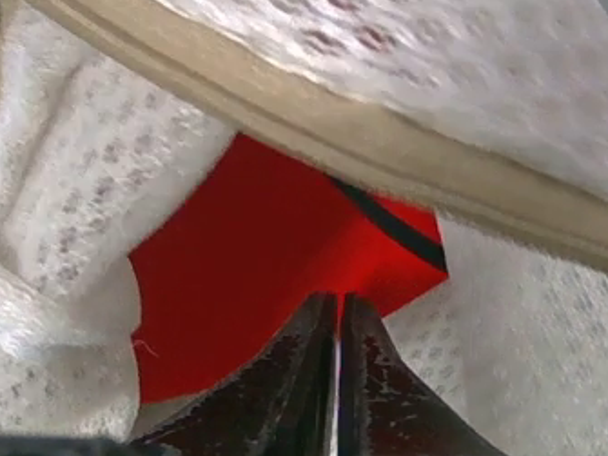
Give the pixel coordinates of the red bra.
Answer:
(240, 260)

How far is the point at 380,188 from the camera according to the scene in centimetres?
6.8

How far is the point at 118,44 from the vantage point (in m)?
0.074

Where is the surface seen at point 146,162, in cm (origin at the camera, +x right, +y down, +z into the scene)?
(-1.9, -0.8, 9.8)

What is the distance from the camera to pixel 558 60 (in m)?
0.078

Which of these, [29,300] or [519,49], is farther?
[29,300]

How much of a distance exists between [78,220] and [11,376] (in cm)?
2.6

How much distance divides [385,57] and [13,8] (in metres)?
0.053

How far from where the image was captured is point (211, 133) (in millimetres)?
95

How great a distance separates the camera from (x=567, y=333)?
0.130 m

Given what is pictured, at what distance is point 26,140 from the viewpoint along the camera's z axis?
0.101 m

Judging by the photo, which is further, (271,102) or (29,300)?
(29,300)

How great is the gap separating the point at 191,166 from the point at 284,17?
32 mm

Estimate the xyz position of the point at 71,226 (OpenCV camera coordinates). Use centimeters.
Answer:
(-2.9, 0.0, 10.0)

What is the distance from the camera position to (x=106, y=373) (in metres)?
0.116

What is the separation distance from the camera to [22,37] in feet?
0.324
